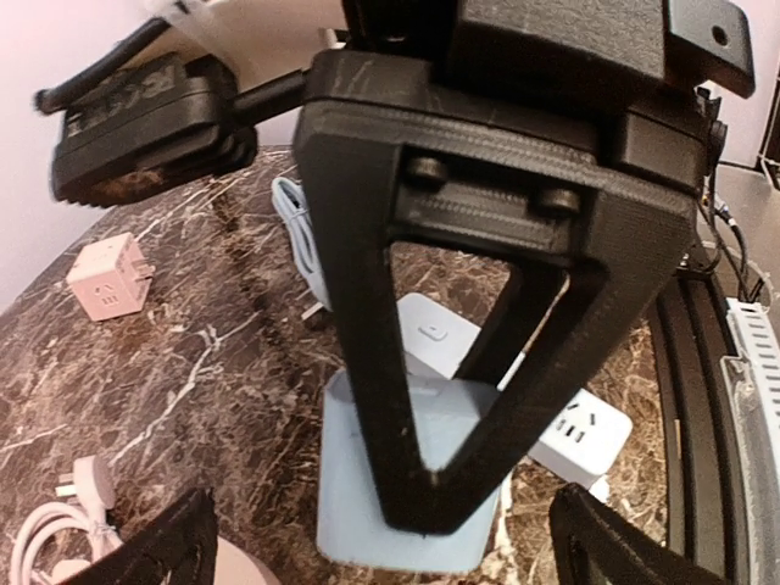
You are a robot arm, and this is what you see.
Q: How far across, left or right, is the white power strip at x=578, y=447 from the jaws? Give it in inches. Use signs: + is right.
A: +3.9
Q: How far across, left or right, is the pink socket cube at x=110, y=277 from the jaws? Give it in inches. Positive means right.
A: -9.7
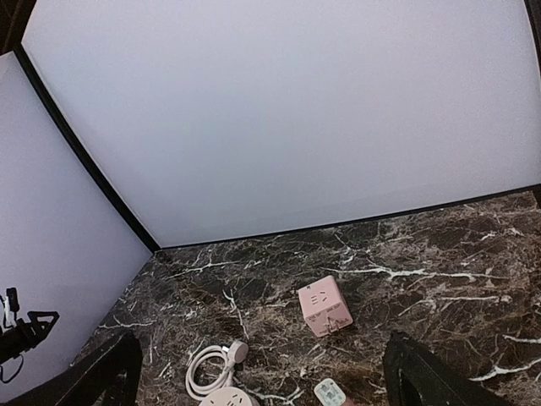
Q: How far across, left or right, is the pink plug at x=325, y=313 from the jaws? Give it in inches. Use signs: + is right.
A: +3.4
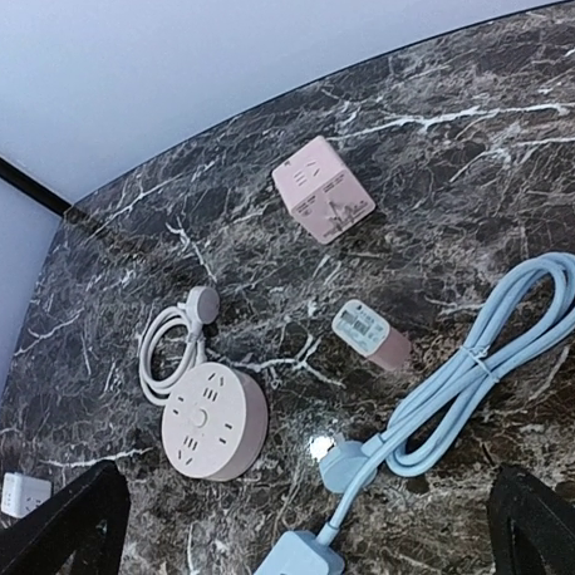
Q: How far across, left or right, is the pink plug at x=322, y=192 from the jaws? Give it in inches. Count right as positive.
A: +0.4
